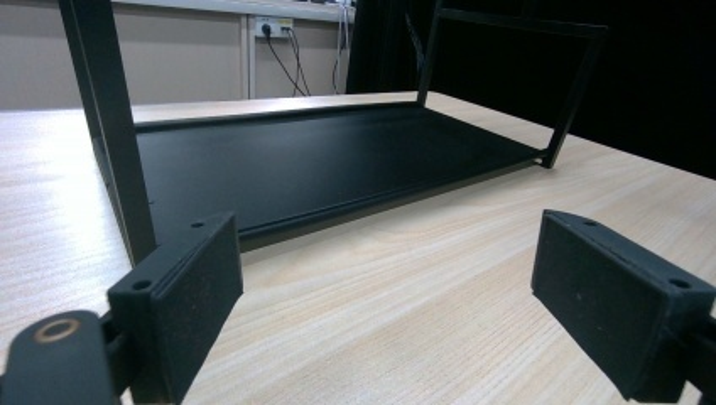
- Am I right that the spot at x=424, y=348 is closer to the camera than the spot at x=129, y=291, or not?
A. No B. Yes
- A
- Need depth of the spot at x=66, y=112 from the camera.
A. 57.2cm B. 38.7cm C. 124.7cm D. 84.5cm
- B
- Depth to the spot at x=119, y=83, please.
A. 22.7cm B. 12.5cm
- B
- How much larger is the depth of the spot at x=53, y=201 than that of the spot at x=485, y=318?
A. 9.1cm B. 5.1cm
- B
